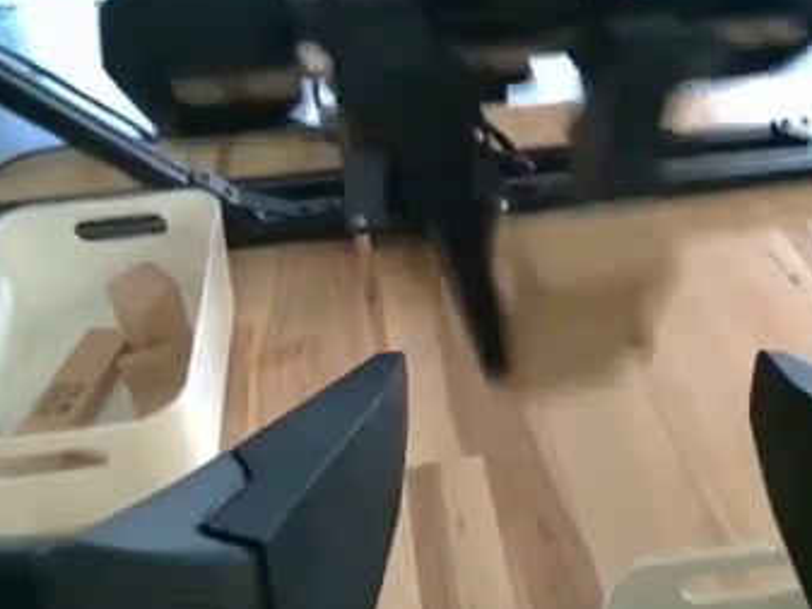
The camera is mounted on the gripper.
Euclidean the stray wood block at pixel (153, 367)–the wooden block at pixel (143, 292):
0.048m
